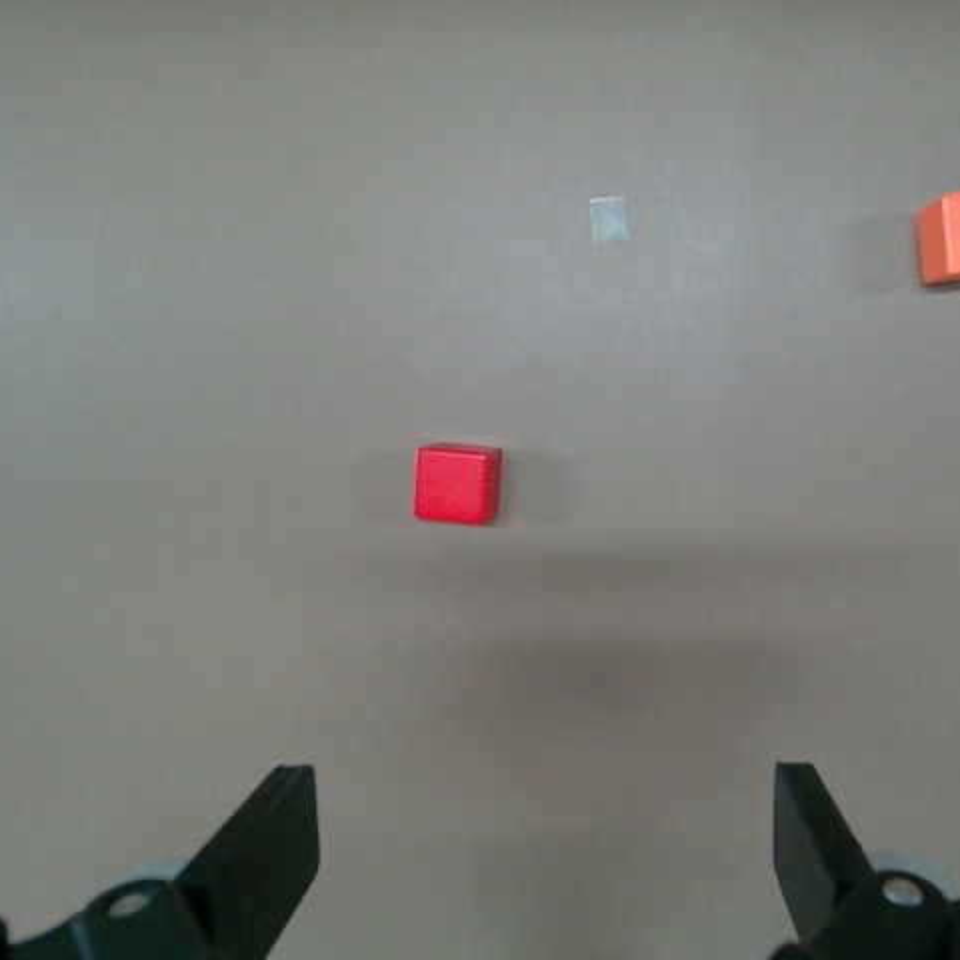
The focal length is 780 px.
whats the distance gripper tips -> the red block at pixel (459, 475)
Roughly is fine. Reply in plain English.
About 14 inches.

